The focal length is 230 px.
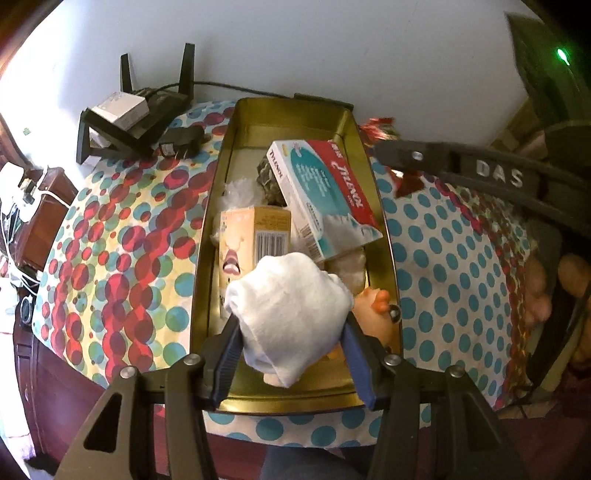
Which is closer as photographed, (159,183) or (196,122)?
(159,183)

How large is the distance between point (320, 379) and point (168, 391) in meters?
0.152

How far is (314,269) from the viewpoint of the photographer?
110 millimetres

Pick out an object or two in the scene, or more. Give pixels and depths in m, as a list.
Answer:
- gold tin tray (202,259): 0.157 m
- dotted tablecloth (443,259): 0.245 m
- orange box (254,237): 0.130 m
- Tylenol box (321,196): 0.168 m
- black router (161,110): 0.248 m
- power adapter (181,142): 0.233 m

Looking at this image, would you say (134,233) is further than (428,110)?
No

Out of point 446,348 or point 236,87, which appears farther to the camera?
point 236,87

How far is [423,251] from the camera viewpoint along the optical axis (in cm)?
24.4

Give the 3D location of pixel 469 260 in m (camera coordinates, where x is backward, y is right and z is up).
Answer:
(-0.251, 0.254, -0.010)

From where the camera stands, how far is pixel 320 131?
292mm

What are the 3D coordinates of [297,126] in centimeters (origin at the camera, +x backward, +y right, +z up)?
(-28.7, 0.9, 18.1)

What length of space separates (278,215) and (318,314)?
6.7 centimetres

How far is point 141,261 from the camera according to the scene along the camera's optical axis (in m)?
0.197

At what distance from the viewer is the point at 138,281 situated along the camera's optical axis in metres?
0.188

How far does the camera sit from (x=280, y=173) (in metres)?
0.170

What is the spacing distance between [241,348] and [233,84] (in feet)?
1.281

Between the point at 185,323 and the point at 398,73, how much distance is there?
42.9cm

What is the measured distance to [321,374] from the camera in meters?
0.177

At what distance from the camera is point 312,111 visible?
0.262 meters
